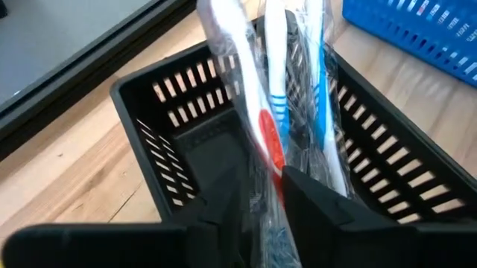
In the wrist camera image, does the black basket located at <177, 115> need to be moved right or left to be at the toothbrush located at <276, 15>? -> right
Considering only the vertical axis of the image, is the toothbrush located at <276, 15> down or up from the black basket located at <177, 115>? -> up
